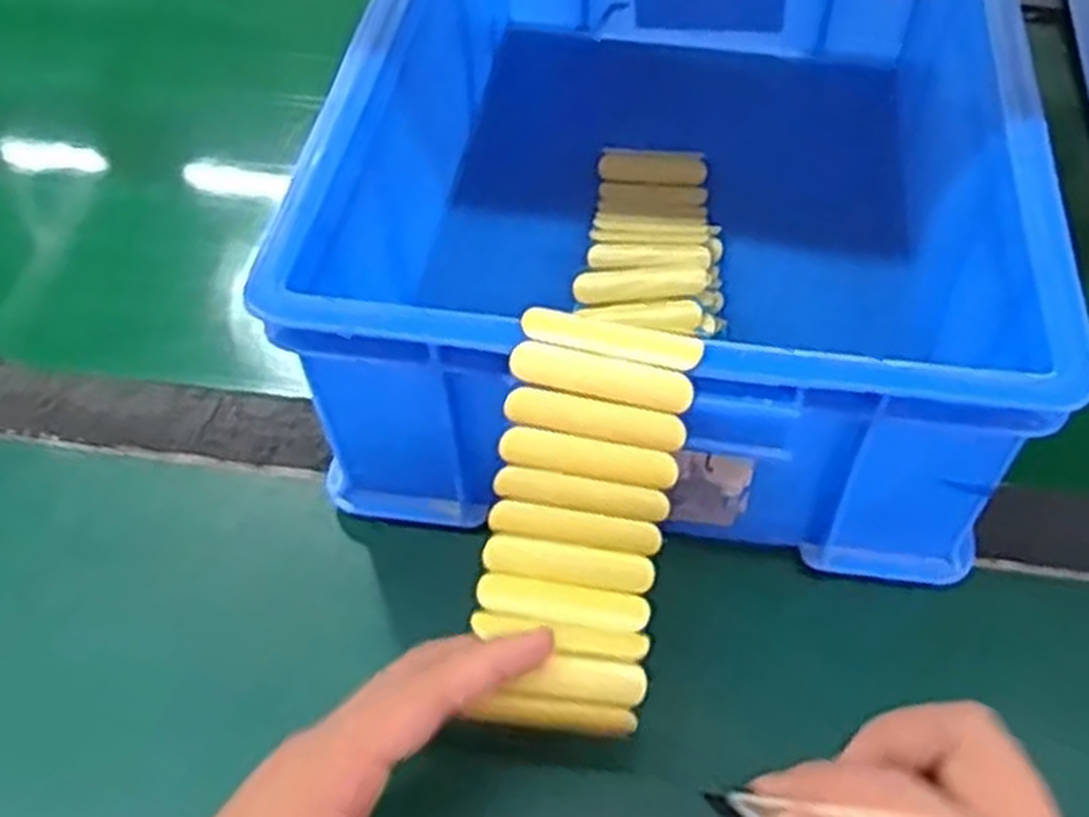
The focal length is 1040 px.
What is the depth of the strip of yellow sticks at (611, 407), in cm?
47.3
